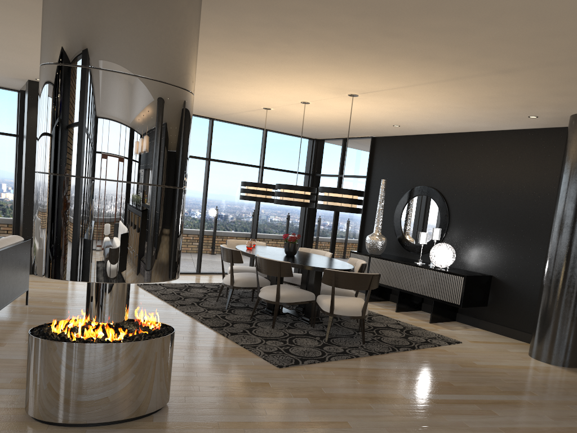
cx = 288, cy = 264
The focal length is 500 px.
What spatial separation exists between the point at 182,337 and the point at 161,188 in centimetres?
238

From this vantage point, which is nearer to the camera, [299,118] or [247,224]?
[299,118]

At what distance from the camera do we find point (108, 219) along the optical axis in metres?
2.84

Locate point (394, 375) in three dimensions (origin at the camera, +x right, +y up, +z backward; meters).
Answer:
(0.97, -1.02, -4.56)

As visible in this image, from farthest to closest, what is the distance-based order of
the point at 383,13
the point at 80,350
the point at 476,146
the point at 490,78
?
the point at 476,146 → the point at 490,78 → the point at 383,13 → the point at 80,350

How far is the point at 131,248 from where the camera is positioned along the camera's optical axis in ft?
9.60

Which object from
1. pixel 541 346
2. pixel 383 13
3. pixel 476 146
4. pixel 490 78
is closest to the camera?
pixel 383 13

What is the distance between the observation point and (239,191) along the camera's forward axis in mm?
9147

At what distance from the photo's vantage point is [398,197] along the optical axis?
8231mm

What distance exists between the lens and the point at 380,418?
142 inches

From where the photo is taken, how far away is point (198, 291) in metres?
7.30

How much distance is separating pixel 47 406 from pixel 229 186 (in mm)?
6489

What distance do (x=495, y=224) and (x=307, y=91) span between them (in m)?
3.18

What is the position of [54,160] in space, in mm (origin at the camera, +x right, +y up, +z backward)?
(-1298, 576, -2764)

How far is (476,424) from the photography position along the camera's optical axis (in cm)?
367

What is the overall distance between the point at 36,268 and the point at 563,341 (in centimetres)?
522

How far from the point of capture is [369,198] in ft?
28.8

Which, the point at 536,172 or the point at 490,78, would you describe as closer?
the point at 490,78

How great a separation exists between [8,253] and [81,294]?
5.64ft

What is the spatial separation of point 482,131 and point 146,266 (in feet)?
18.6

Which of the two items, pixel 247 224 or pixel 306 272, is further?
pixel 247 224

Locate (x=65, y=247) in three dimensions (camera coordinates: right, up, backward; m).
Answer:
(-1.26, 0.10, -2.82)

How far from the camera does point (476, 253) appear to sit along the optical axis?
7037mm
